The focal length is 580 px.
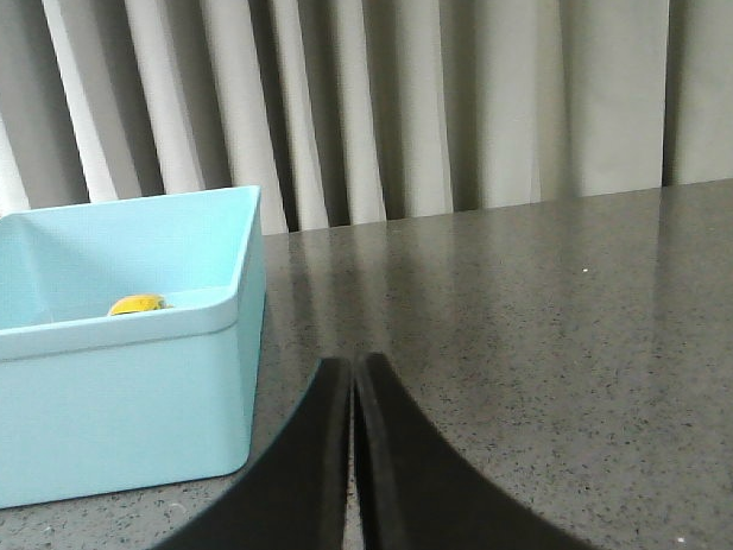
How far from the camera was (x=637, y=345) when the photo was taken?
40.5 centimetres

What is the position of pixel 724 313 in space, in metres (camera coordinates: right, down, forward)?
(0.266, 0.028, 0.441)

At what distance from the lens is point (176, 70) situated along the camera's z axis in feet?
2.299

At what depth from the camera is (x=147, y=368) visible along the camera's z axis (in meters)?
0.282

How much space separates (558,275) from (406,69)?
33.7 centimetres

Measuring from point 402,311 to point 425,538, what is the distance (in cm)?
43.2

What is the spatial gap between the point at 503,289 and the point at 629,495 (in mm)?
258

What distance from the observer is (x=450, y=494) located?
0.230 feet

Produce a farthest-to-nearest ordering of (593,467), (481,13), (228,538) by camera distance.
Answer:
(481,13), (593,467), (228,538)

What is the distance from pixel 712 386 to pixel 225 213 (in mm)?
432

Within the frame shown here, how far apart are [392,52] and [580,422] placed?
1.777 feet

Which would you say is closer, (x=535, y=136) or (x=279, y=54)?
(x=279, y=54)

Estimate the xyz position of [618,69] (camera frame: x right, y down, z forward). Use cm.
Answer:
(31.9, -26.0, 73.3)

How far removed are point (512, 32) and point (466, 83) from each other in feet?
0.272

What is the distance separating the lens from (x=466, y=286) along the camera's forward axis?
533 mm

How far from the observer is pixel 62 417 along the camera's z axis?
28.6 centimetres

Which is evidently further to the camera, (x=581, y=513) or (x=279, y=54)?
(x=279, y=54)

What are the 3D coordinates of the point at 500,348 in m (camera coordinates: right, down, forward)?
(0.095, 0.052, 0.417)

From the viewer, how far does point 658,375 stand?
1.209 feet

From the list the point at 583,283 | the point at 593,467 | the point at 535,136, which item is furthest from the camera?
the point at 535,136

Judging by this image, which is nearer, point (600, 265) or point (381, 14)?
point (600, 265)

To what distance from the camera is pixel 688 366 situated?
376mm

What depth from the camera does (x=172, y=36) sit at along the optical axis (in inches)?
27.06
